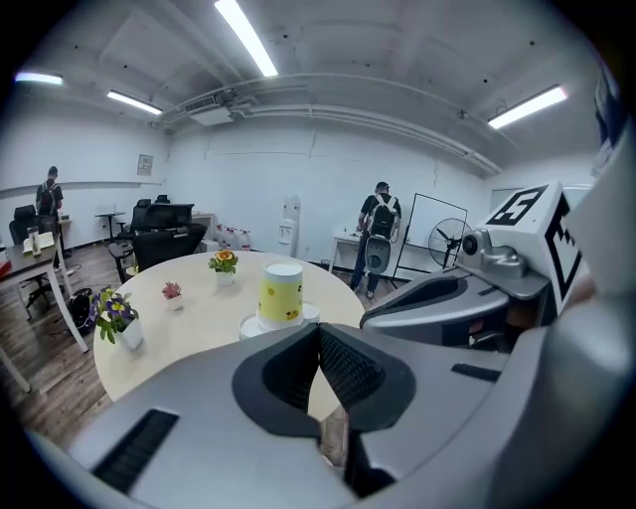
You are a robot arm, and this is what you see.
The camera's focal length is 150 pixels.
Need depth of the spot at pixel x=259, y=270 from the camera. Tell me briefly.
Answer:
Depth: 0.73 metres.
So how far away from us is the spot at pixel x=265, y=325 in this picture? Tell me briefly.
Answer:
The camera is 0.19 metres from the spot at pixel x=265, y=325.
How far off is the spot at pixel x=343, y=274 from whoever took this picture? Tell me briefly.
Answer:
Close to 2.85 metres.
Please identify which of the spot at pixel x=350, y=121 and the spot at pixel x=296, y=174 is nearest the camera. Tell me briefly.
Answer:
It's the spot at pixel x=350, y=121.
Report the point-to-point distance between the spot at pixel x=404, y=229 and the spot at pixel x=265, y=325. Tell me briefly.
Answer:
Around 3.01 metres, point to point.
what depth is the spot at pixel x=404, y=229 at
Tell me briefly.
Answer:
Looks like 2.58 metres.
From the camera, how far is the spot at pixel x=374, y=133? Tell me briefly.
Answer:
Maybe 2.34 metres.
